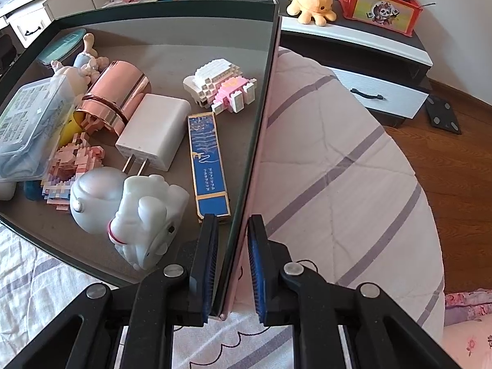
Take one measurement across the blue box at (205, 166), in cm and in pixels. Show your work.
Physical span: about 1.9 cm
Endpoints: (192, 168), (221, 164)
Span in the image = sqrt((221 - 192)^2 + (168 - 164)^2) = 29 px
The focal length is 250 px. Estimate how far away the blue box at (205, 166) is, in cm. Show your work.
Depth = focal length * physical span / span in the image = 250 * 1.9 / 29 = 16.4 cm
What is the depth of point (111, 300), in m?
0.07
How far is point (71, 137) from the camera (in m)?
0.18
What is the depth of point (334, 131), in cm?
18.5
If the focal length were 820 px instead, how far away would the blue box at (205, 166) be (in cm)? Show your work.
Depth = focal length * physical span / span in the image = 820 * 1.9 / 29 = 53.7 cm
